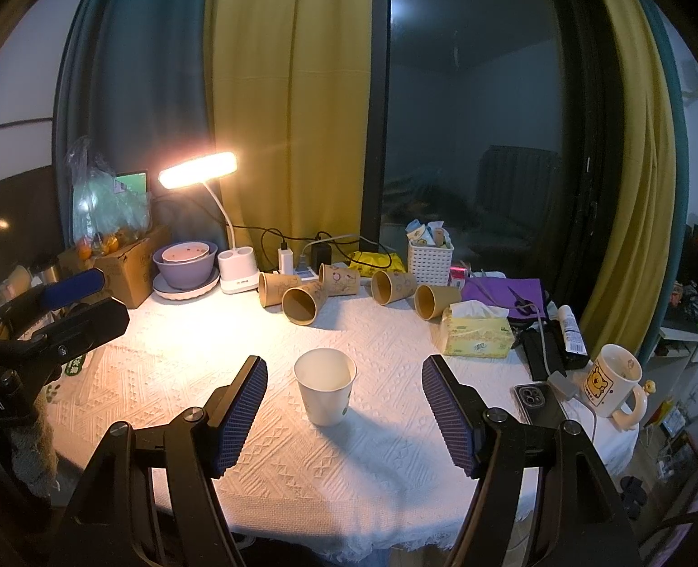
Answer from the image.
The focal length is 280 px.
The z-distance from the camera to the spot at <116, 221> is 48 centimeters.
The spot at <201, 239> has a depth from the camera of 65 centimeters.
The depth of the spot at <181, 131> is 52 centimeters.
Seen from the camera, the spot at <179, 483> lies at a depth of 5 centimeters.
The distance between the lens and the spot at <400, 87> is 60 centimeters.
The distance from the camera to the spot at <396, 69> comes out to 57 centimeters.
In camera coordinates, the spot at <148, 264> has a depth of 54 centimeters.
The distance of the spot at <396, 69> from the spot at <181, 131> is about 58 centimeters.
